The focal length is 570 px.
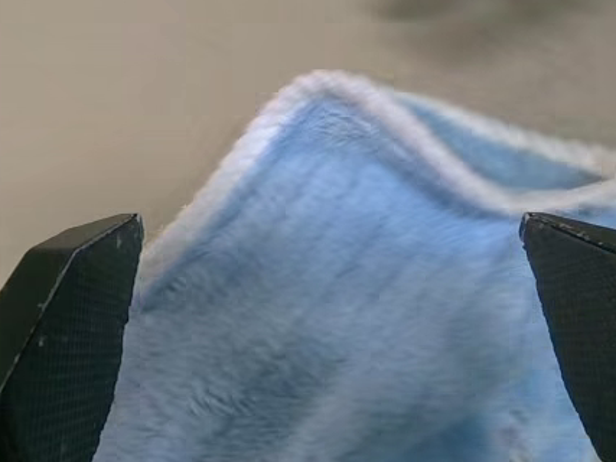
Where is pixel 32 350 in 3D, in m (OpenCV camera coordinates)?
(-0.031, 0.013, 0.063)

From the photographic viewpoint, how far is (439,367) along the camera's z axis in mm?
145

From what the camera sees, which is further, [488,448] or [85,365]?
[488,448]

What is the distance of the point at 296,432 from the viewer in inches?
5.25

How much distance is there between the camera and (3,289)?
68 mm

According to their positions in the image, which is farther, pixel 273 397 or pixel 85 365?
pixel 273 397

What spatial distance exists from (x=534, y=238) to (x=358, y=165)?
0.070 metres

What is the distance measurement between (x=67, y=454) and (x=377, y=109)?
12.4 centimetres

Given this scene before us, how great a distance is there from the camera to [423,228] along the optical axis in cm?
16.1

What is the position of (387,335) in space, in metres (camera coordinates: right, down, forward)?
(0.020, 0.026, 0.147)

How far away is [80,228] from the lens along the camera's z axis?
0.289 ft

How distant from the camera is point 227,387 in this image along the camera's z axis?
0.134 metres

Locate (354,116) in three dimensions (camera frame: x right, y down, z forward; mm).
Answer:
(14, -34, 168)

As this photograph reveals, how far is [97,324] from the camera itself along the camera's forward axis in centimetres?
8.2

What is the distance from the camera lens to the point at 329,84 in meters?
0.169

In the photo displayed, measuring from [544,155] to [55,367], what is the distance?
6.31 inches

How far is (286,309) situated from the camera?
0.146 m

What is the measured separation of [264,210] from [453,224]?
0.175 ft

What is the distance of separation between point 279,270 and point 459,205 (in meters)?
0.056

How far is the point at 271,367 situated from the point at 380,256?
4.2 centimetres

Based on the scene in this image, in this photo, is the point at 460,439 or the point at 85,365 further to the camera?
the point at 460,439
